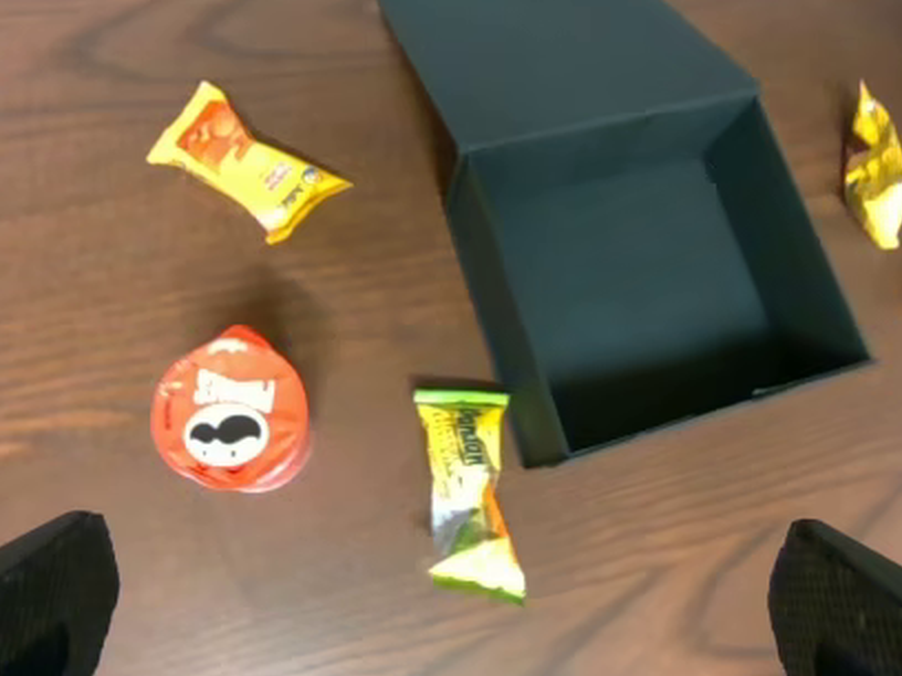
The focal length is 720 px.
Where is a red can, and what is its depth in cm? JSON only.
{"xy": [228, 423], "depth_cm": 34.0}
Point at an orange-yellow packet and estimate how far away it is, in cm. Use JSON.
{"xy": [279, 186], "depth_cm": 45.0}
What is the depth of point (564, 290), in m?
0.483
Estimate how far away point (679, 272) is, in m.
0.496
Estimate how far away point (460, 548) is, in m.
0.394
